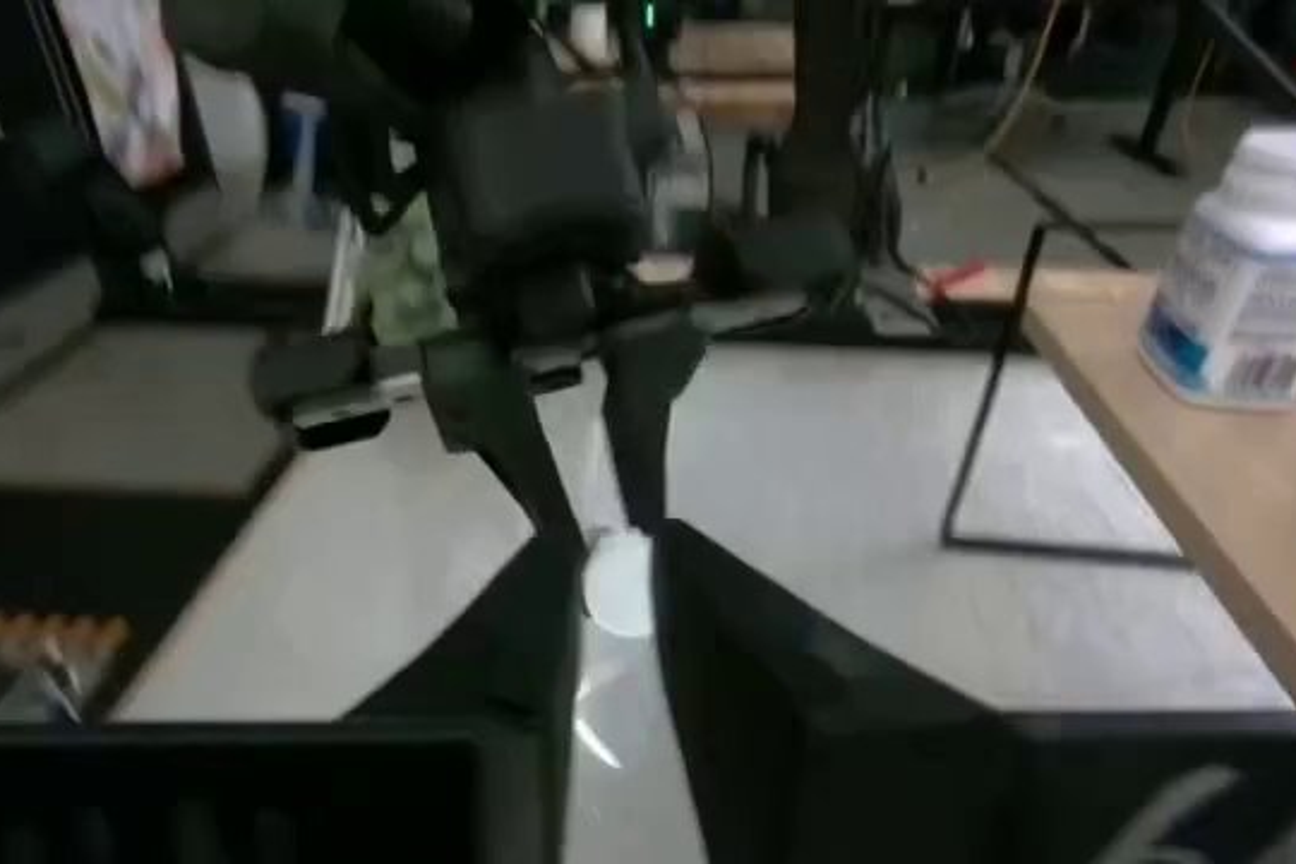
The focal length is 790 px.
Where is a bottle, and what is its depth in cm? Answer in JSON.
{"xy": [1237, 327], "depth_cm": 24.9}
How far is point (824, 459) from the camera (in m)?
0.512
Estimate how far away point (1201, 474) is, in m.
0.240
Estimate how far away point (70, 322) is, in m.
2.691
